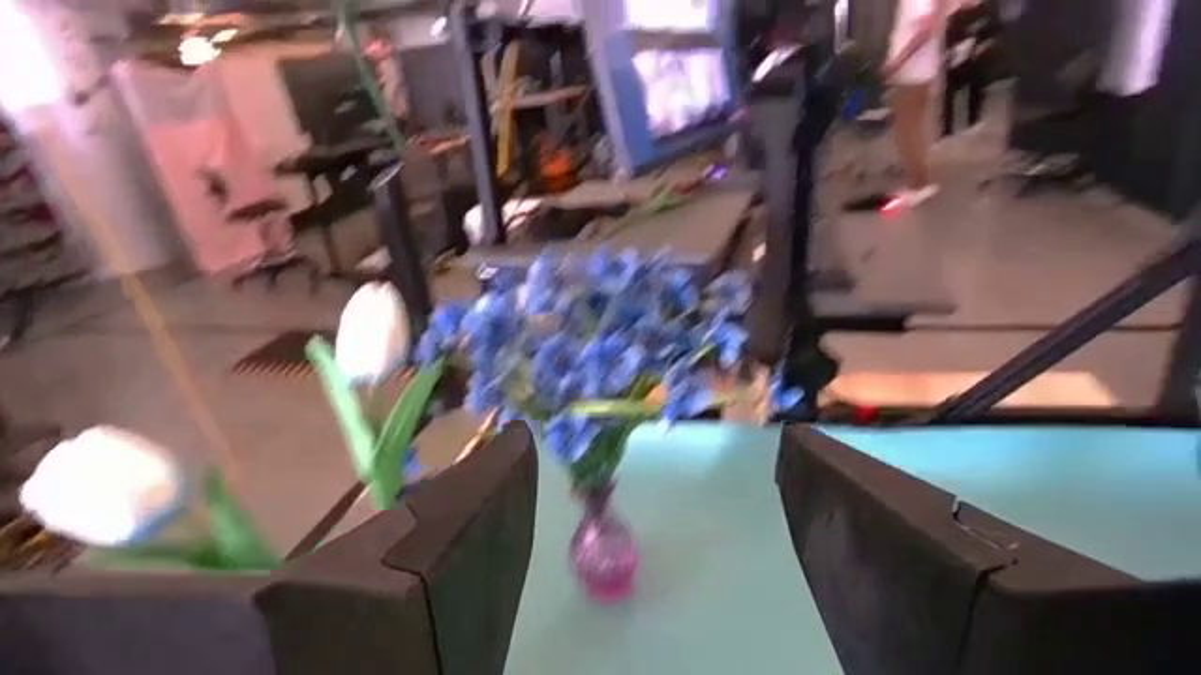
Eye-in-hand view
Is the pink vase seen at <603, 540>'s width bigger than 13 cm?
no
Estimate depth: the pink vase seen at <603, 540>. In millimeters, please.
Roughly 506 mm from the viewpoint.
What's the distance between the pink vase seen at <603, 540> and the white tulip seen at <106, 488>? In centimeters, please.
Best guess: 35.7 cm.
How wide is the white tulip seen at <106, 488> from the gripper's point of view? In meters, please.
Around 0.048 m, I'd say.
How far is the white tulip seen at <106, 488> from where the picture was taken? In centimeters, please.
I'd estimate 21.9 cm.
